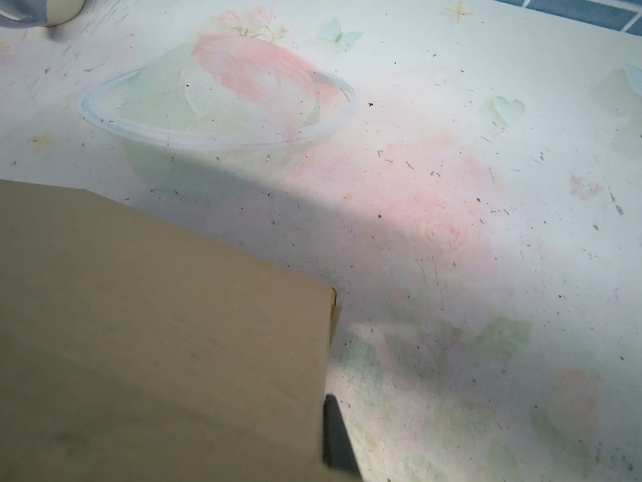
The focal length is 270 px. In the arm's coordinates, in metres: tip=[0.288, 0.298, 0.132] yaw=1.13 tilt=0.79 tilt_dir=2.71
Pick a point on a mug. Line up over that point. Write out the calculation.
Mug: at (47, 19)
Spot straight below the gripper: (315, 378)
Gap right in the image ≈ -0.282 m
Gap up in the image ≈ 0.335 m
Image right, in the arm's axes = (cos(yaw), sin(yaw)) = (cos(1.13), sin(1.13)) = (0.427, 0.904)
Image up, in the arm's axes = (-sin(yaw), cos(yaw)) = (-0.904, 0.427)
Move = gap right × image right + gap up × image up = -0.282 × (0.427, 0.904) + 0.335 × (-0.904, 0.427) = (-0.423, -0.112) m
Target = tip + move = (0.288, 0.298) + (-0.423, -0.112) = (-0.135, 0.186) m
Distance to move = √((-0.423)² + (-0.112)²) = 0.438 m
Lined up already (within 0.02 m)? 0.438 ≥ 0.02, so no
